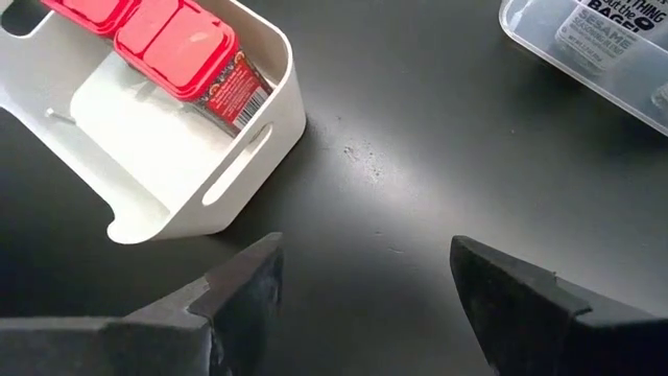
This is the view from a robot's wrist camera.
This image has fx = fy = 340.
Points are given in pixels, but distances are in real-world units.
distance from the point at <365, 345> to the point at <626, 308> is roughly 18.0 centimeters
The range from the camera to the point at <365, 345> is 22.0 centimeters.
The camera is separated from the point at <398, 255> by 22.9 centimeters.
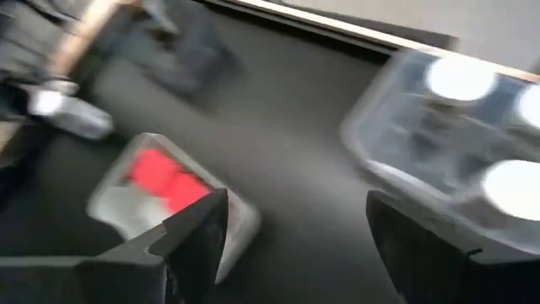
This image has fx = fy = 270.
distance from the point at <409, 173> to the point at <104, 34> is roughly 72.8 centimeters
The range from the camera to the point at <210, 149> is 44.6 centimeters.
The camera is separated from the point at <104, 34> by 65.4 centimeters.
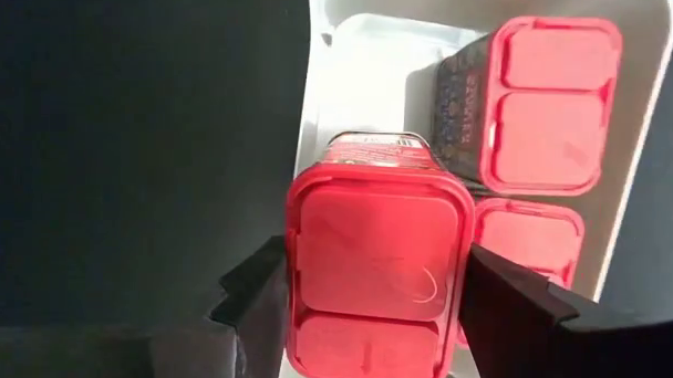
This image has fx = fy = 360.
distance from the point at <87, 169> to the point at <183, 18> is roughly 11.3 centimeters
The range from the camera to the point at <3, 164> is 22.6 centimeters.
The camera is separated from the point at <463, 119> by 16.5 centimeters.
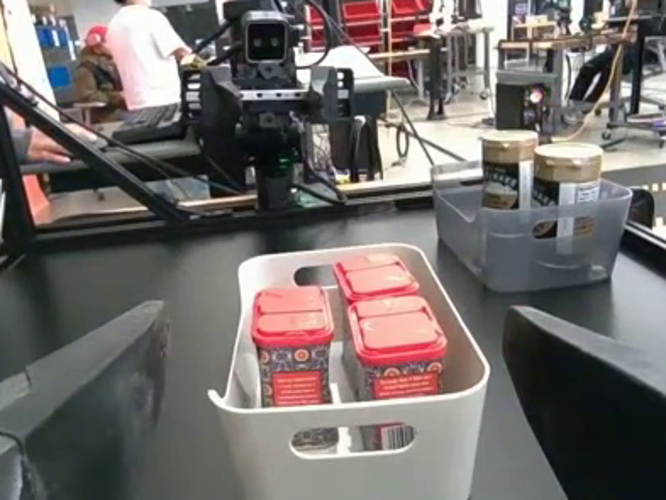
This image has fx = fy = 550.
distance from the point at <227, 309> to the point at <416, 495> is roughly 27.5 centimeters
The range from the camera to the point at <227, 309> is 51.2 centimeters.
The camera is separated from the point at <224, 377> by 40.6 centimeters.
